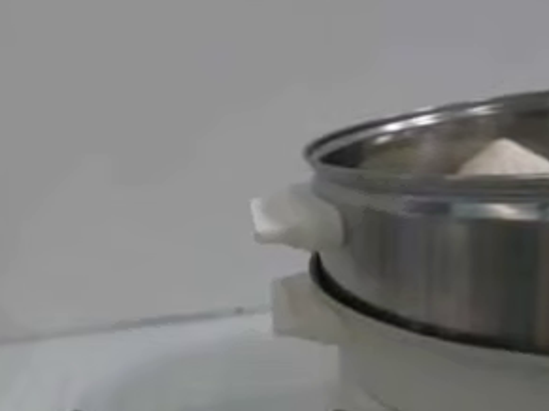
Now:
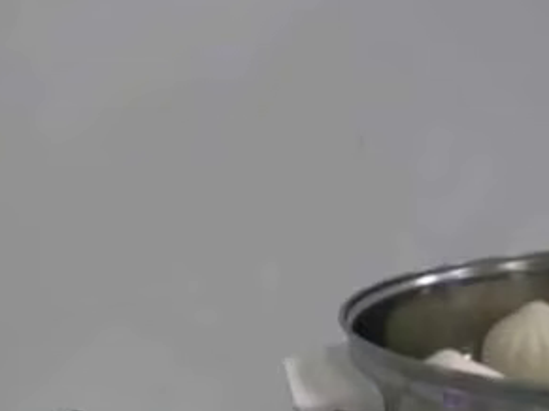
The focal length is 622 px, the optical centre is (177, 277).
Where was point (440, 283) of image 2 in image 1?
[408, 129]
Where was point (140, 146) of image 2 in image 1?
[107, 7]
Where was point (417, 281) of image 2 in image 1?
[385, 128]
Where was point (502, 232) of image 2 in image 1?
[476, 91]
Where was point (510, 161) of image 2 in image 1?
[486, 14]
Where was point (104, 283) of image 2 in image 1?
[77, 155]
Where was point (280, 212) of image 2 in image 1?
[252, 75]
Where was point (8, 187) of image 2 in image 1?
out of view
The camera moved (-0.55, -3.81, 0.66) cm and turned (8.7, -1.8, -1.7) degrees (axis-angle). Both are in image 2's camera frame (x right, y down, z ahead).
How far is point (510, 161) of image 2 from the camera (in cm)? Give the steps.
In image 1: (486, 14)
Lens distortion: small
Without the rotation = (486, 14) rotated by (-8.7, 1.8, 1.7) degrees = (501, 125)
Shift in y = 125 − 161 = -36 px
Pixels from centre = 125 − 277 = -152 px
Depth = (focal length × move down − pixels from centre × move ahead) / shift = (622 × (-3.81) − (-152) × 0.66) / (-36) = (-2369.82 − (-100.32)) / (-36) = -2269.5 / (-36) = 63.0 cm
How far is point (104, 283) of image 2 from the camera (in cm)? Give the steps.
In image 1: (77, 155)
Lens distortion: small
Without the rotation = (77, 155) rotated by (-8.7, 1.8, 1.7) degrees = (101, 249)
Shift in y = 249 − 283 = -34 px
Pixels from centre = 249 − 277 = -28 px
Depth = (focal length × move down − pixels from centre × move ahead) / shift = (622 × (-3.81) − (-28) × 0.66) / (-34) = (-2369.82 − (-18.48)) / (-34) = -2351.34 / (-34) = 69.2 cm
